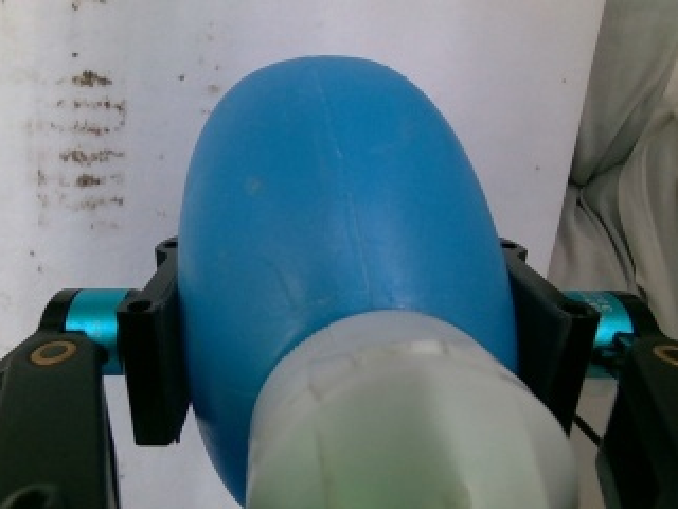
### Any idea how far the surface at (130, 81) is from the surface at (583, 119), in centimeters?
35.4cm

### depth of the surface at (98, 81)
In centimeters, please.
19.6cm

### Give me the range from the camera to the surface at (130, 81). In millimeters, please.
199mm

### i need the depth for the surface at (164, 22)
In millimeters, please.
197mm

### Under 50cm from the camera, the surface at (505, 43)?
Yes

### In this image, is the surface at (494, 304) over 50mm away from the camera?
Yes

